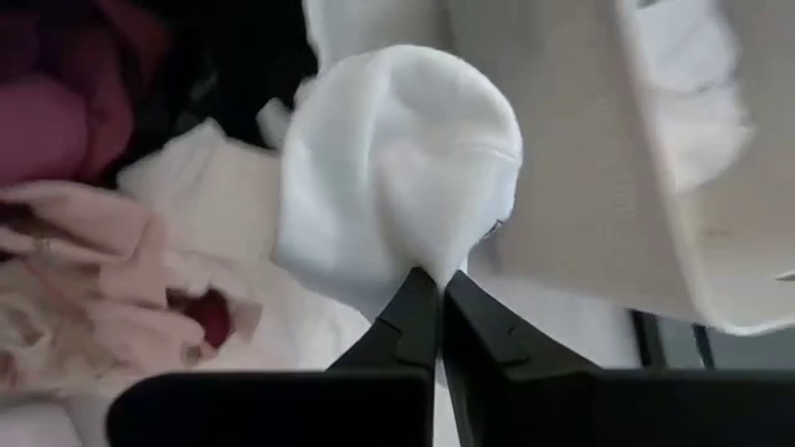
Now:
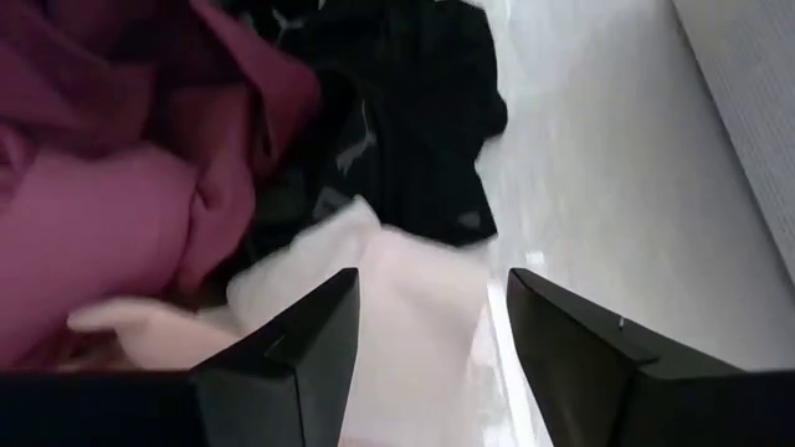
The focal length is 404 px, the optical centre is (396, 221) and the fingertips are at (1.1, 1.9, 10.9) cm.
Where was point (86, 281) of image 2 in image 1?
[20, 166]
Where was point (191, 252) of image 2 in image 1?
[91, 150]
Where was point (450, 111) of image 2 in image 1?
[272, 56]
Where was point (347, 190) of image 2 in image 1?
[200, 113]
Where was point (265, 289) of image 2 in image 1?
[148, 178]
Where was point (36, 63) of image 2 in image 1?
out of view
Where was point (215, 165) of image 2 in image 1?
[101, 91]
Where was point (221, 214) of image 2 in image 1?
[111, 126]
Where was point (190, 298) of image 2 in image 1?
[90, 180]
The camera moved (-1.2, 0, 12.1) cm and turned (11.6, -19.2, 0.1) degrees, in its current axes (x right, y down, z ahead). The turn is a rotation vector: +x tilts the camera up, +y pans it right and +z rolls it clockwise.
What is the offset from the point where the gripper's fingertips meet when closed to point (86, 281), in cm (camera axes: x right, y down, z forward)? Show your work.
Same point in image 1: (20, 166)
Lens distortion: small
With the camera's turn undone = (20, 166) rotated by (-11.6, 19.2, -0.1) degrees = (220, 252)
Parallax in x = 220 - 86 = 134 px
Pixels from centre = 220 - 396 = -176 px
Depth = (focal length * move right - pixels from centre * move ahead) / parallax = (404 * (-1.2) - (-176) * 12.1) / 134 = (-484.8 - (-2129.6)) / 134 = 1644.8 / 134 = 12.3 cm
Right of the camera = (x - centre x) * depth / focal length = (86 - 396) * 12.3 / 404 = -9.4 cm
Down from the camera = (y - centre y) * depth / focal length = (281 - 221) * 12.3 / 404 = 1.8 cm
From the fingertips = (right, down, depth) - fingertips = (-9.4, 1.8, 12.3) - (1.1, 1.9, 10.9) = (-10.5, -0.1, 1.4) cm
Between the fingers? no
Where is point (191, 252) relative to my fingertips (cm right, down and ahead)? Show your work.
Same point in image 1: (91, 150)
Lens distortion: small
With the camera's turn undone = (91, 150) rotated by (-11.6, 19.2, -0.1) degrees = (268, 238)
Parallax in x = 268 - 191 = 77 px
Pixels from centre = 268 - 396 = -128 px
Depth = (focal length * move right - pixels from centre * move ahead) / parallax = (404 * (-1.2) - (-128) * 12.1) / 77 = (-484.8 - (-1548.8)) / 77 = 1064 / 77 = 13.8 cm
Right of the camera = (x - centre x) * depth / focal length = (191 - 396) * 13.8 / 404 = -7.0 cm
Down from the camera = (y - centre y) * depth / focal length = (252 - 221) * 13.8 / 404 = 1.1 cm
From the fingertips = (right, down, depth) - fingertips = (-7.0, 1.1, 13.8) - (1.1, 1.9, 10.9) = (-8.1, -0.8, 2.9) cm
Between the fingers? no
